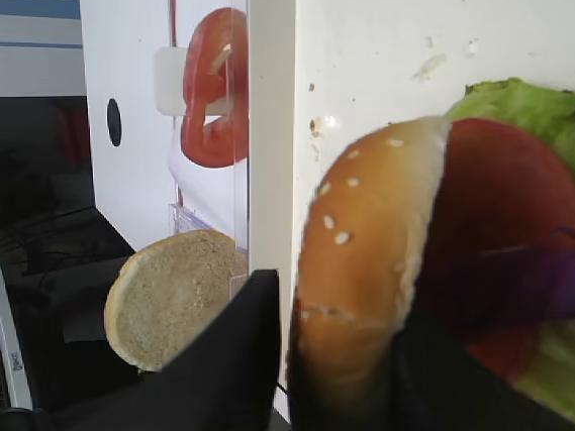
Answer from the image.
Horizontally, the pale green crinkly lettuce leaf located at column 551, row 113 is offset from the gripper to the right.
To be in line with the pale bottom bun located at column 169, row 290, the fingertips should slide 9.3 centimeters to the left.
For a straight-on approach to the tomato slice located at column 508, row 191, shift the end effector 4.9 centimeters to the right and 2.1 centimeters up.
